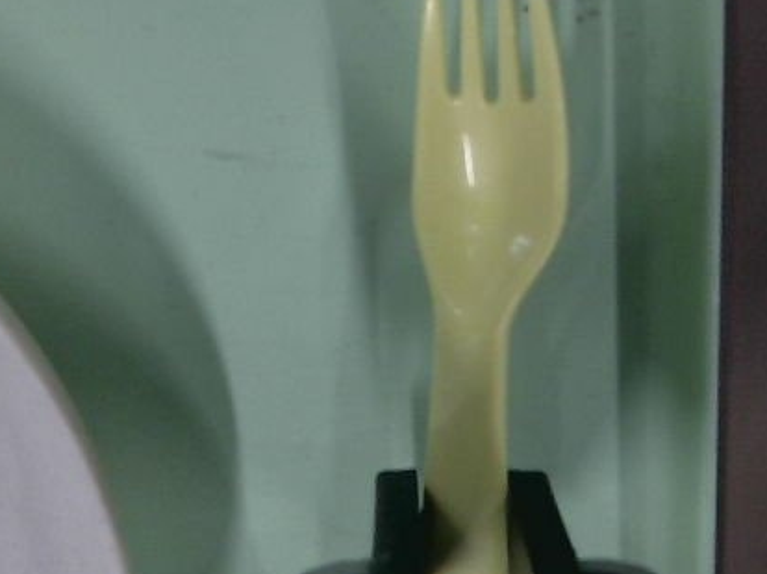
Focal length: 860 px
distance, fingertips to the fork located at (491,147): 7.1 centimeters
